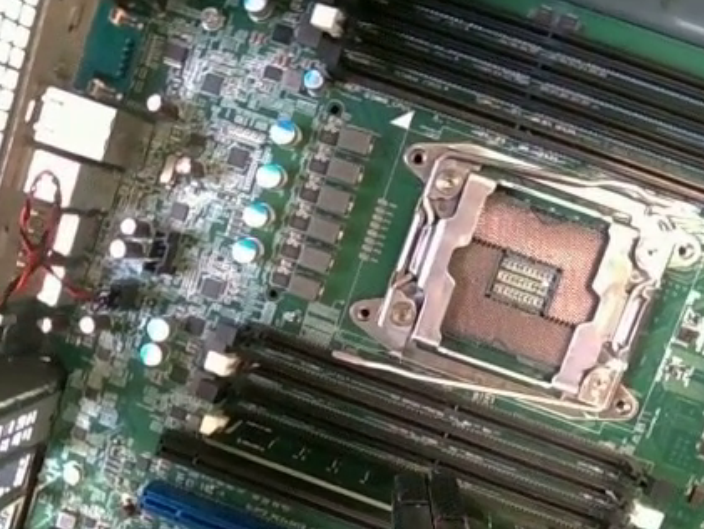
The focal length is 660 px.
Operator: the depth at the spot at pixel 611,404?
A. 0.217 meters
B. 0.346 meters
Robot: A
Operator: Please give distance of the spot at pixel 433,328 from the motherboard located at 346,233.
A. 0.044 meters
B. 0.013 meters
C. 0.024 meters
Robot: A
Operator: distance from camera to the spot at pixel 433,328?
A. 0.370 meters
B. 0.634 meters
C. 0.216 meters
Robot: C
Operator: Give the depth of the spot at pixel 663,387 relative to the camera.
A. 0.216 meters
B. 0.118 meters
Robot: A
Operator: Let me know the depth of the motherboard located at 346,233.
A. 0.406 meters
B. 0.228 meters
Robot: B
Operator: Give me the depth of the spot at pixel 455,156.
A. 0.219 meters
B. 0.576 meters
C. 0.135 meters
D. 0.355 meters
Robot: A
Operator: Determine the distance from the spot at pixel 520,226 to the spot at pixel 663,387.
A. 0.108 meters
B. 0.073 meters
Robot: B
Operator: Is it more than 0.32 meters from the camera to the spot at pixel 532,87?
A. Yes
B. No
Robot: B
